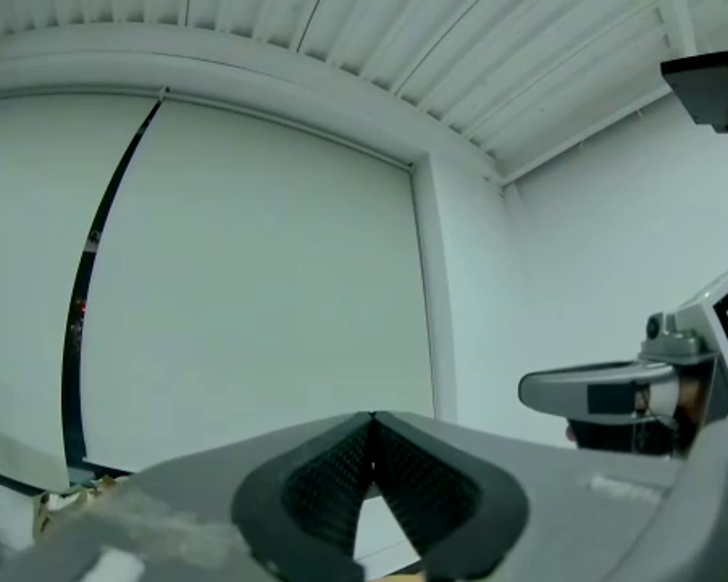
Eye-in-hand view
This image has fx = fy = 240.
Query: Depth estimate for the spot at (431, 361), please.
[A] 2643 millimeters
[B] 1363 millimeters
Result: B
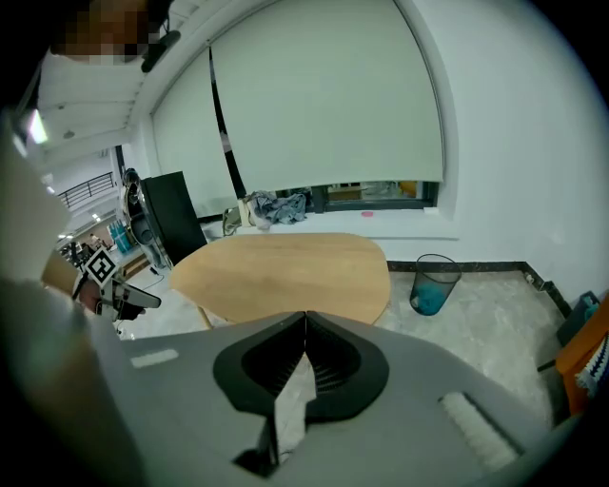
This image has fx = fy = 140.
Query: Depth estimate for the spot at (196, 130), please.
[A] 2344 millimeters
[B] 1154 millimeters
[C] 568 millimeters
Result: B
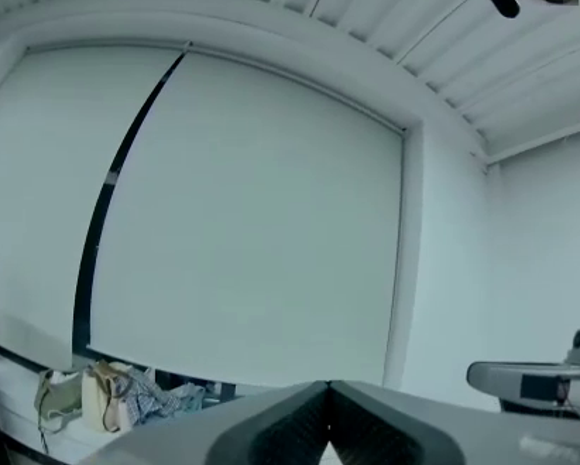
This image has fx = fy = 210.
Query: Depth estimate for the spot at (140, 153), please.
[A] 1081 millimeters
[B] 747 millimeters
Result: A
